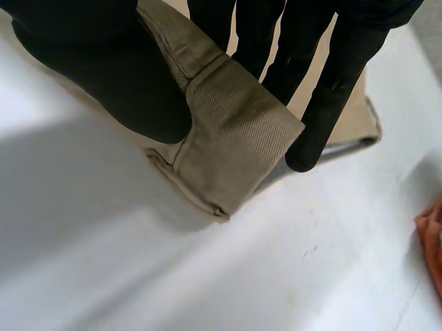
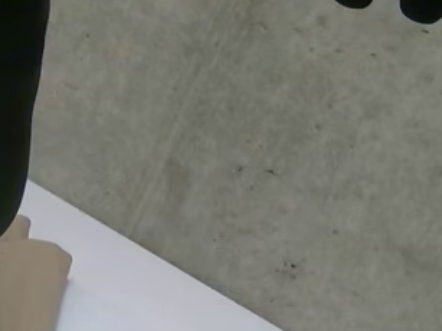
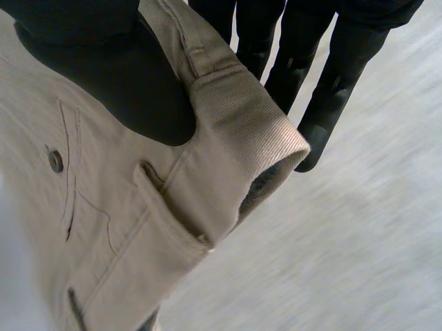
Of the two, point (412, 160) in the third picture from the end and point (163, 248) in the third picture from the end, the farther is point (412, 160) in the third picture from the end.
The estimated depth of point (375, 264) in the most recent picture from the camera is 49.4cm.
